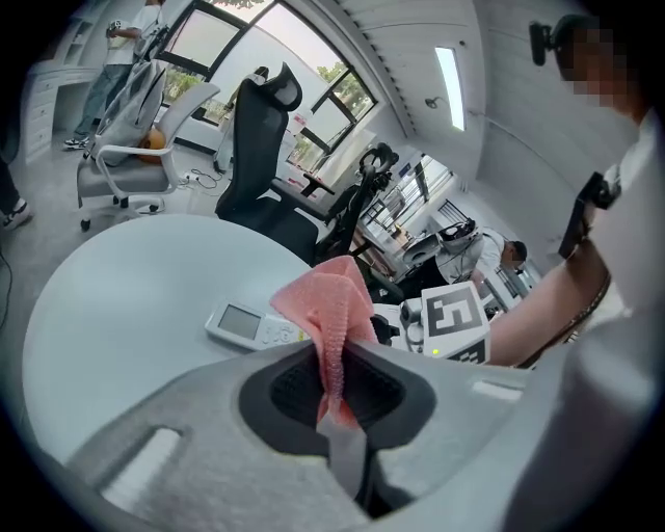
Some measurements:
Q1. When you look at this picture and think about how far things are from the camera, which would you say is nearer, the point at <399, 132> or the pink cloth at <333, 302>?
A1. the pink cloth at <333, 302>

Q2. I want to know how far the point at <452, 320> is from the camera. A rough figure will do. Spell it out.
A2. five inches

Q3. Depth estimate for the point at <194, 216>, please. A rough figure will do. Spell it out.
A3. nine inches

